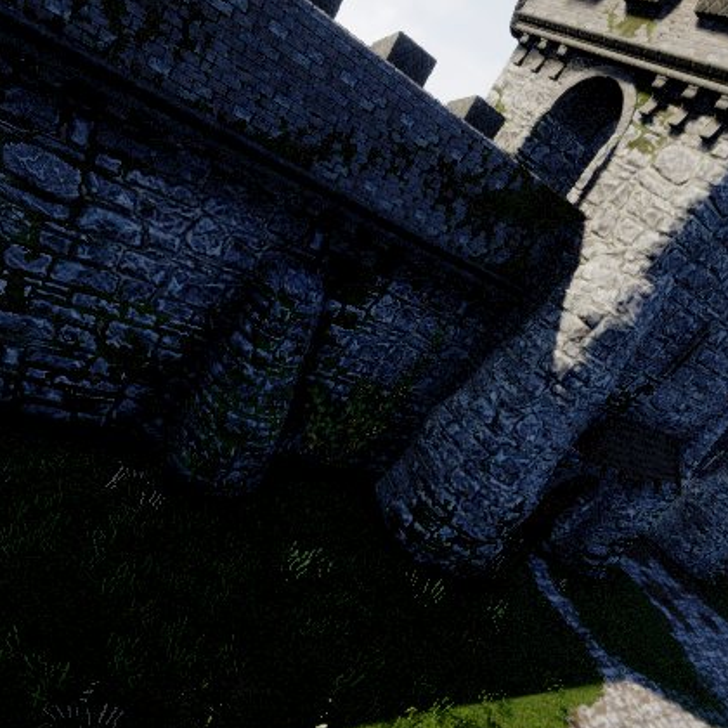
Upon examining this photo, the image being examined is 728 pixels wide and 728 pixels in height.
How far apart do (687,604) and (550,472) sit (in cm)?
1465

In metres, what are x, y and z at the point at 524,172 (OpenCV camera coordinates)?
(3.87, -4.53, 13.65)

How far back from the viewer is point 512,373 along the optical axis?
15.0 meters

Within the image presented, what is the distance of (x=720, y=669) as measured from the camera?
2034cm

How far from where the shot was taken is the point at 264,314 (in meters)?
13.0

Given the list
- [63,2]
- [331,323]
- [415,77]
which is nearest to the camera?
[63,2]

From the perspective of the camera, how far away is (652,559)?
26362 millimetres

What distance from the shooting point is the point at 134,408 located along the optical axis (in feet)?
46.1

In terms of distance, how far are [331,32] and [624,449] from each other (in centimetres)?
1374

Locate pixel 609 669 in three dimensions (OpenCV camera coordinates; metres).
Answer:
(7.73, 9.67, 16.40)

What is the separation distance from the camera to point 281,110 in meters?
10.9

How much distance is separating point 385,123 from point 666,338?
9.70 meters

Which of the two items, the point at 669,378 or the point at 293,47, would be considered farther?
the point at 669,378

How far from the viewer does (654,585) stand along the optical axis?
23.8m

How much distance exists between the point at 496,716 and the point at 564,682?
3.57m

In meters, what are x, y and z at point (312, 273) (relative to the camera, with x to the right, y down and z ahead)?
(-1.22, -2.13, 13.71)

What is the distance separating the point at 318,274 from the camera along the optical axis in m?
13.8

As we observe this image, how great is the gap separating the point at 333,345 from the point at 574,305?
20.9 feet

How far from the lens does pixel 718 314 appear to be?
15.6 meters

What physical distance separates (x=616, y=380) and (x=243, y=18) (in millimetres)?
11886

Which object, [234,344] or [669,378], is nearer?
[234,344]

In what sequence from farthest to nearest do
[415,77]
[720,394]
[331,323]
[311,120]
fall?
[720,394] → [415,77] → [331,323] → [311,120]

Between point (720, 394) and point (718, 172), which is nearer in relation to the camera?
point (718, 172)
